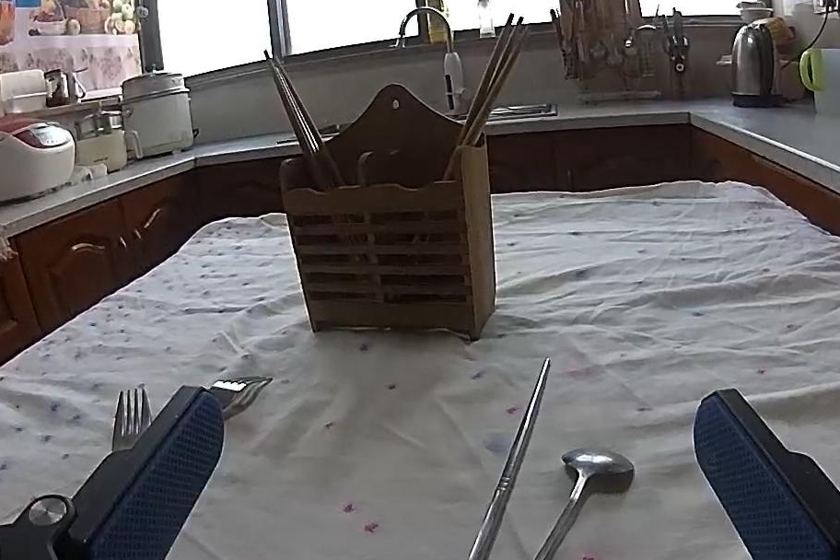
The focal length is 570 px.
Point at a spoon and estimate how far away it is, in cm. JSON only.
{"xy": [599, 469], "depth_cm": 24.5}
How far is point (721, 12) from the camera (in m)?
1.90
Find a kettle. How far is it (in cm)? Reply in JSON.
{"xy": [752, 57], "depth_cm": 131.8}
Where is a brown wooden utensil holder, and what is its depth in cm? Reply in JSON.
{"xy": [394, 248], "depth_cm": 41.2}
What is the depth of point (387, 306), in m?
0.43
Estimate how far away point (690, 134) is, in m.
1.36
